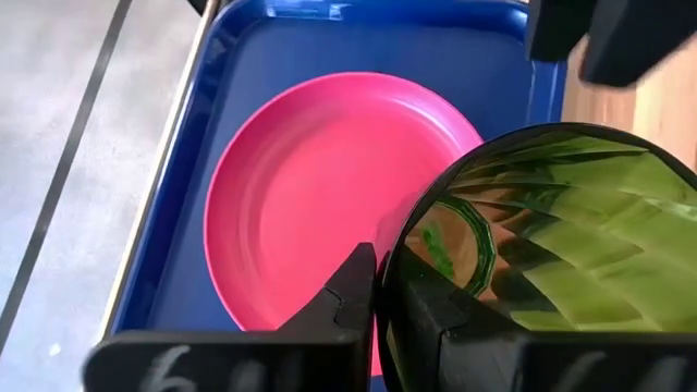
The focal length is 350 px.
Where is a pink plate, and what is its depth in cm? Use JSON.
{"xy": [338, 152], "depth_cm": 33.1}
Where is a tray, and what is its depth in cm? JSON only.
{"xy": [277, 43], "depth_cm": 38.4}
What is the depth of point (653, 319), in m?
0.112
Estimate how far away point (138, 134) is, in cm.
146.9
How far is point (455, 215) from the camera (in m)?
0.135
